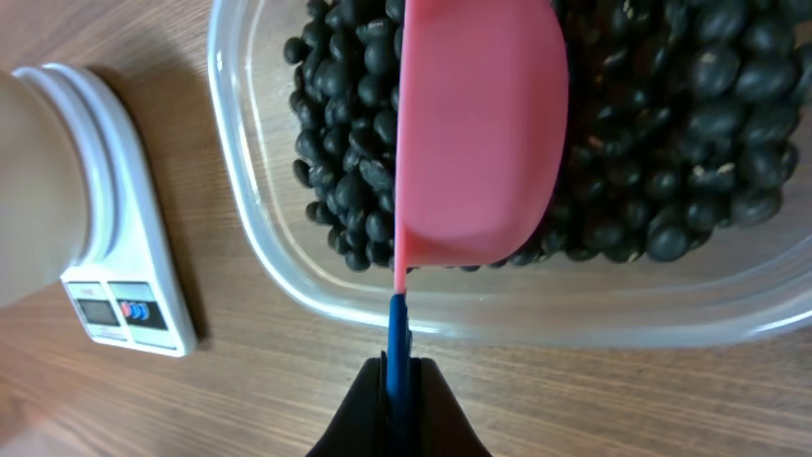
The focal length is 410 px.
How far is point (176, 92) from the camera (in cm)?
25.6
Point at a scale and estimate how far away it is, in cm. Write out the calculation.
Location: (122, 290)
Endpoints: (59, 63), (140, 349)
Size in the image = sqrt((140 - 59)^2 + (349 - 63)^2) = 297 px
Real size ≈ 21.5 cm
Depth = focal length * real size / size in the image = 410 * 21.5 / 297 = 29.7 cm
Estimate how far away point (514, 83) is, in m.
0.087
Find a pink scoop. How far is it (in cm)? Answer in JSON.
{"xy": [484, 69], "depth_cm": 8.6}
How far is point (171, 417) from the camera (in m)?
0.363
